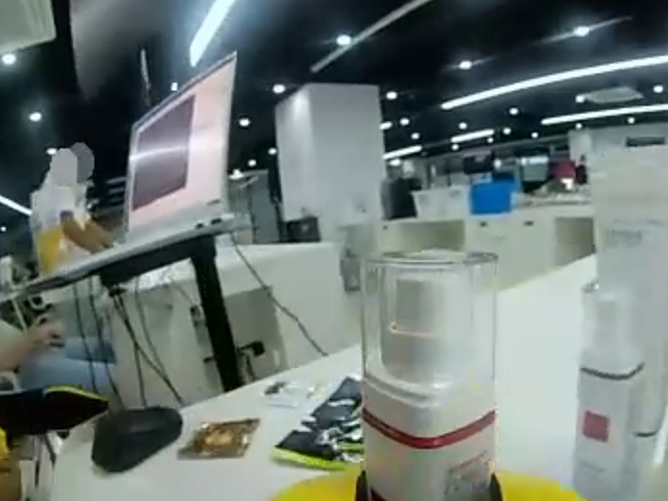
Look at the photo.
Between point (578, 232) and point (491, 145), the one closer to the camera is point (578, 232).
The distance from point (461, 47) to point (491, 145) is 180 centimeters.
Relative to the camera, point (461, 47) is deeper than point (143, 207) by 333 centimeters.
